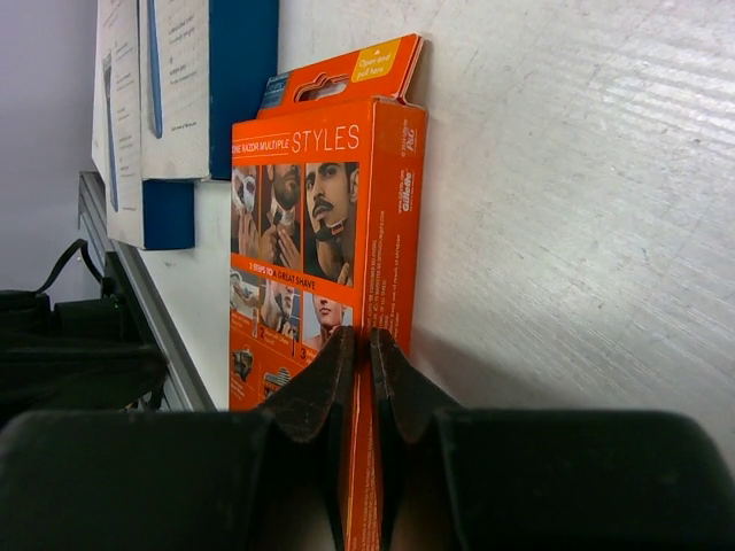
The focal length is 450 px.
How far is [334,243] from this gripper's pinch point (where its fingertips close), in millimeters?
30

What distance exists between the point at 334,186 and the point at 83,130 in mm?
610

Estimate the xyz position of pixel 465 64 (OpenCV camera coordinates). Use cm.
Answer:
(3.0, -6.3, 13.6)

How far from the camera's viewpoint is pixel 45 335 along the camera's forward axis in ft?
1.32

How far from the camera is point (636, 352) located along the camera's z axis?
4.12 inches

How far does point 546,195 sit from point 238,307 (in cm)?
13.8

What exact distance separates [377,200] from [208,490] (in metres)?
0.12

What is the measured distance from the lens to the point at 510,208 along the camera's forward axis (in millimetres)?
128

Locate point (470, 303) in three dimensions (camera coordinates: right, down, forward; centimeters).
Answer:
(3.3, 0.9, 14.1)

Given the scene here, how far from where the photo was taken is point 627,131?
0.10 m

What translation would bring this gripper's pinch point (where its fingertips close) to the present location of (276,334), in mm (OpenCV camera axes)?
(-33, 5, 31)

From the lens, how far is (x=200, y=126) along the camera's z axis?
208 millimetres

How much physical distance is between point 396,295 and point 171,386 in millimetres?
288

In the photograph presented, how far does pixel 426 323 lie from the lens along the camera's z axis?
15.5cm

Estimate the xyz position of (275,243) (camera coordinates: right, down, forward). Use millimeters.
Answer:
(-35, -12, 177)

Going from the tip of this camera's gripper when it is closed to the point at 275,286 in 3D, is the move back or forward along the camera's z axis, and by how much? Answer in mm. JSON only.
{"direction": "forward", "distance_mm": 30}

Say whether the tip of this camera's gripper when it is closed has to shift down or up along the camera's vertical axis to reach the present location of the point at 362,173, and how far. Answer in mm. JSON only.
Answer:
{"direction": "up", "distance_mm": 50}

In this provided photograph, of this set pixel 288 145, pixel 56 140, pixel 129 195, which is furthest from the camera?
pixel 56 140

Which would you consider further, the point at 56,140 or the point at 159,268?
the point at 56,140

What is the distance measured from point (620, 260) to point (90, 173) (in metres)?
0.69

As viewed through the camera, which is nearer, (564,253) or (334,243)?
(564,253)

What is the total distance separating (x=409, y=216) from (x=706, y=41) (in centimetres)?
8.6

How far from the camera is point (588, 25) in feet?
0.35

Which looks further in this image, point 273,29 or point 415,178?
point 273,29

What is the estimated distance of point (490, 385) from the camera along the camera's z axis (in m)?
0.14

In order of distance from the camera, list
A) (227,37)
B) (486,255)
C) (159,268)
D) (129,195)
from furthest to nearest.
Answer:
(159,268) → (129,195) → (227,37) → (486,255)

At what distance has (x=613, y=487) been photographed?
30 millimetres
